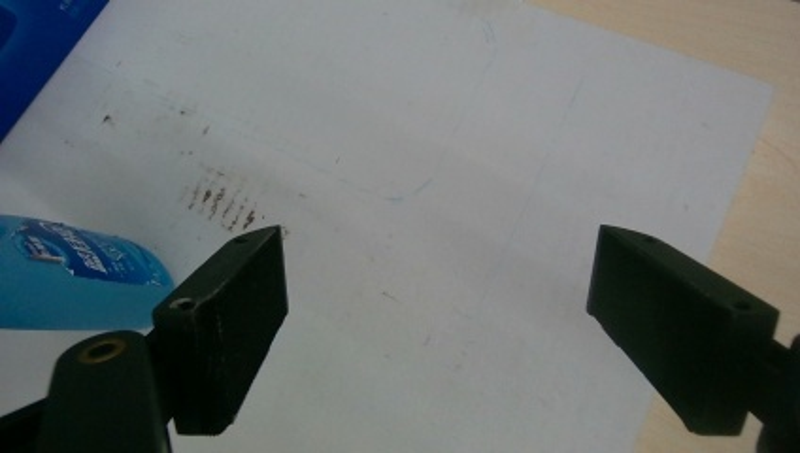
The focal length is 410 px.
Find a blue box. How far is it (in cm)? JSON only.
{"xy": [38, 48], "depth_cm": 37.4}
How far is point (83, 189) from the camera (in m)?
0.36
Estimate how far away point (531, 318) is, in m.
0.28
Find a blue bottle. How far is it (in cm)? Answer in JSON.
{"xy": [66, 278], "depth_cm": 23.4}
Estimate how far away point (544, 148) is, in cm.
30.9
